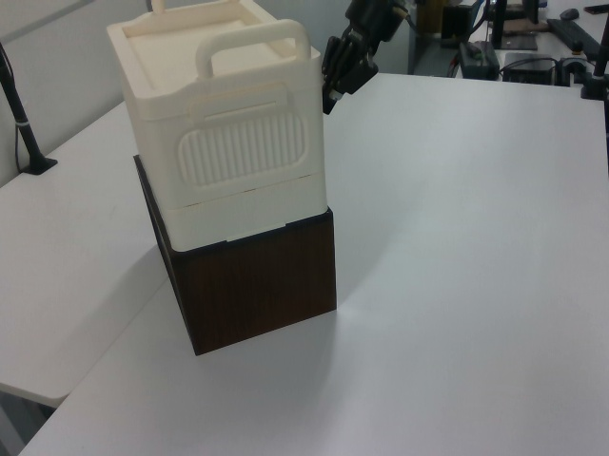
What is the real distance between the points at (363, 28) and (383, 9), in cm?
3.6
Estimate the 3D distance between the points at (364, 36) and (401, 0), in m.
0.066
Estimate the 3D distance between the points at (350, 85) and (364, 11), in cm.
9.8
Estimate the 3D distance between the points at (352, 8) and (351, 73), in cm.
8.9
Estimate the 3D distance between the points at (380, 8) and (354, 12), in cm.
3.6
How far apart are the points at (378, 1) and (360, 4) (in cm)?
2.5
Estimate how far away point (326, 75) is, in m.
0.848
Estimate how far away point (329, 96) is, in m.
0.835
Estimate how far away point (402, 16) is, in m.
0.792
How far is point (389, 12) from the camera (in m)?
0.777
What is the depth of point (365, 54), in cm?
79.1
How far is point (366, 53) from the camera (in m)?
0.790
